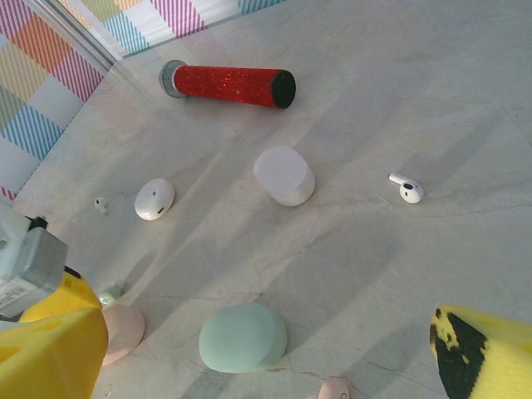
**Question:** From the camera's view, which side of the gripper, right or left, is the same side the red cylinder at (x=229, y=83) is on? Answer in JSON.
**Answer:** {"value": "left"}

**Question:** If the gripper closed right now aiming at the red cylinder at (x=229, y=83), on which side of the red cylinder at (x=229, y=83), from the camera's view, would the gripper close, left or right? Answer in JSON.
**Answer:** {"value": "right"}

